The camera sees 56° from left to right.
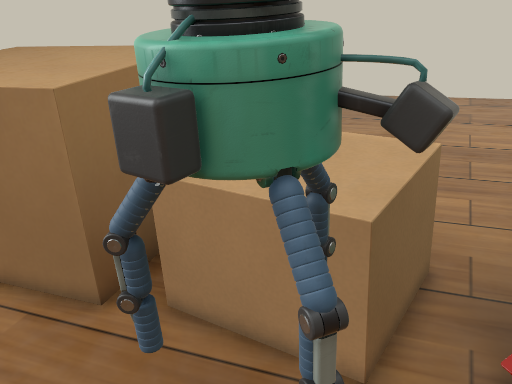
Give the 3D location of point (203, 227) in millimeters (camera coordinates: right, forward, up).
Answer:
(-69, 639, -47)

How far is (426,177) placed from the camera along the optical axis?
26.09 inches

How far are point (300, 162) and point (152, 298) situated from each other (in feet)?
0.488

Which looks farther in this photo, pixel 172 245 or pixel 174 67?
pixel 172 245

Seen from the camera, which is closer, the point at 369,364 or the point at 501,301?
the point at 369,364

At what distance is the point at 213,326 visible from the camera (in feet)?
2.294

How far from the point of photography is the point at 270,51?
193 millimetres

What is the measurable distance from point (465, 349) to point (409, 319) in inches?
3.30

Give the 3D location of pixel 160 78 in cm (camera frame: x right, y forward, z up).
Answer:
(-4.1, 20.7, 4.8)

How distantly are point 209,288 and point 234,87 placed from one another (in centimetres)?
51.6

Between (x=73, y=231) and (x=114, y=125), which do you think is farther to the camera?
(x=73, y=231)

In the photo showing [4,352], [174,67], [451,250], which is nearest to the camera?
[174,67]

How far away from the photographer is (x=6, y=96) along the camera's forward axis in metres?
0.660

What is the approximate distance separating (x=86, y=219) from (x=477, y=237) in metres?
0.677

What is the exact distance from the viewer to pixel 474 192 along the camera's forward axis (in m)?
1.066

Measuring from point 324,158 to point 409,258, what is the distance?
48.2cm

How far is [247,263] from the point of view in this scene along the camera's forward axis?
618mm

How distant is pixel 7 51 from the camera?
1.068 m

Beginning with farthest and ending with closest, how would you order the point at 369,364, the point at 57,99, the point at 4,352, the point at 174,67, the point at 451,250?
1. the point at 451,250
2. the point at 4,352
3. the point at 57,99
4. the point at 369,364
5. the point at 174,67

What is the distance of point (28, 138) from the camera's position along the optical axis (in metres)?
0.676

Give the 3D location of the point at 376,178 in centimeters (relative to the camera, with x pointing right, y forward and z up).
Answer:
(14.9, 60.0, 1.7)

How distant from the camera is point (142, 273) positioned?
0.963 feet

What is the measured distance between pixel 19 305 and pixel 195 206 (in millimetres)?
366
